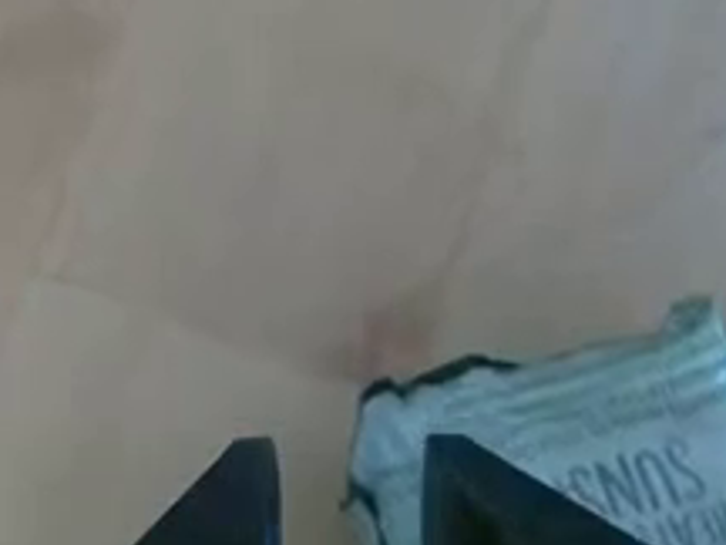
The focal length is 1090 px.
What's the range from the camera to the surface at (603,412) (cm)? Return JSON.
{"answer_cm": 11.1}
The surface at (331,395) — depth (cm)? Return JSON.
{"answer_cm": 11.9}
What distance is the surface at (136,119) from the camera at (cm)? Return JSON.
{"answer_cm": 12.4}
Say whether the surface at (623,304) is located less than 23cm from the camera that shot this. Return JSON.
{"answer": true}
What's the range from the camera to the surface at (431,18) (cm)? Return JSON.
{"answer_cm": 12.3}
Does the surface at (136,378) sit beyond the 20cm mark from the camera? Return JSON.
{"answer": false}
